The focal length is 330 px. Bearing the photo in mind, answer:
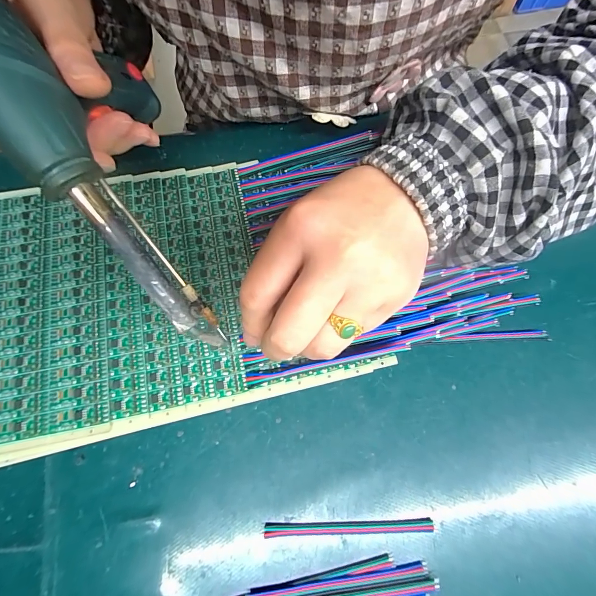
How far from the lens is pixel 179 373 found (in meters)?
0.197

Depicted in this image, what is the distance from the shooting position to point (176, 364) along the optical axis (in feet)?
0.650

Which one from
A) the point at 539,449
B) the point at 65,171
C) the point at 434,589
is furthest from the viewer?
the point at 539,449

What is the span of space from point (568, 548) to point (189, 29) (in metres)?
0.370

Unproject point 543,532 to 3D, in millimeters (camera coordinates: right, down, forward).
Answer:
(138, 132, 186)

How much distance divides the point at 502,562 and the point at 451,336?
0.127 m

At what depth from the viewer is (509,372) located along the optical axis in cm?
21.1

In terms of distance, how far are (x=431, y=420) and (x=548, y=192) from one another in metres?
0.139

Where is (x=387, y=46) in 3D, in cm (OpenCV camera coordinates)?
(5.1, -14.3, 18.8)

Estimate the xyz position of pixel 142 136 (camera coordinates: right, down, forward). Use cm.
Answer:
(-9.6, -10.0, 20.4)

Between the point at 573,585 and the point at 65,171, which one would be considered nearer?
the point at 65,171

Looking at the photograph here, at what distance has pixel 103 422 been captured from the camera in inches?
7.28

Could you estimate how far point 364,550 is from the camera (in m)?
0.186

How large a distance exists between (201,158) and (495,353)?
9.93 inches

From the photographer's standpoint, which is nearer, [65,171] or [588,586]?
[65,171]

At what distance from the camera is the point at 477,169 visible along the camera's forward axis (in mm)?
155

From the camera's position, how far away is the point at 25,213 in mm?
219

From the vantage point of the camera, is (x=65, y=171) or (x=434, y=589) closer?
(x=65, y=171)

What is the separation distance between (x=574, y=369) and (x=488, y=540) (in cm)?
11.7

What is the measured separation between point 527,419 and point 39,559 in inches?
11.67

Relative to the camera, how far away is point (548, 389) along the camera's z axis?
20.7cm

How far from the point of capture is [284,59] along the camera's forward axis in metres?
0.201

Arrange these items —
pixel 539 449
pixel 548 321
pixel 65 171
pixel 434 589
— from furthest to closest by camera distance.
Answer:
pixel 548 321
pixel 539 449
pixel 434 589
pixel 65 171
